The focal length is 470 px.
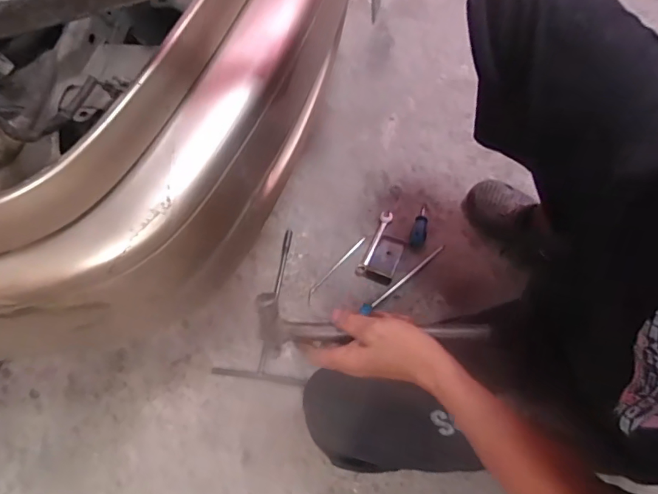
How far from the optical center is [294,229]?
0.928 metres

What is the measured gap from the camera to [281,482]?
2.512ft

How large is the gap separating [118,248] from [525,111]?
50.0cm

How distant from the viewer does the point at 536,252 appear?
2.242 ft

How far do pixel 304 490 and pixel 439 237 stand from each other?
1.685ft

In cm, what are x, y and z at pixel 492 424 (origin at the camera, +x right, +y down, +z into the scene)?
(15.0, 16.3, 42.2)

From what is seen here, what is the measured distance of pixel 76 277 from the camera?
38.5 centimetres

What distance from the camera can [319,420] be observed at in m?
0.665

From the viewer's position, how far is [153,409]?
32.60 inches

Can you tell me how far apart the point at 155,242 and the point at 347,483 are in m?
0.560

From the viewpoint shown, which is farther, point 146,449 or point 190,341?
point 190,341

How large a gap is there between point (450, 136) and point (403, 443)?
2.148 feet

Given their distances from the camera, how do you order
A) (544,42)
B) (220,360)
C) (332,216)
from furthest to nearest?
(332,216) > (220,360) > (544,42)

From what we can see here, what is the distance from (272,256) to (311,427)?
1.178 feet

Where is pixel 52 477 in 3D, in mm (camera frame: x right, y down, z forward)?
(-470, 392, 773)

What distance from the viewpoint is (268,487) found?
762 mm

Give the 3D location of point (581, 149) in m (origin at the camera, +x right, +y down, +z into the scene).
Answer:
(0.314, -0.121, 0.589)

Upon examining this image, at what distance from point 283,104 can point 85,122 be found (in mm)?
485

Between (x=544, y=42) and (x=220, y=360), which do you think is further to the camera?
(x=220, y=360)

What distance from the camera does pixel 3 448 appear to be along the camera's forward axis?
82.2 cm

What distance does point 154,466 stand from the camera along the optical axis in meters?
0.773

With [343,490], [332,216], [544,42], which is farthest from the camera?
[332,216]

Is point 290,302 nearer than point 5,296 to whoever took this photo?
No
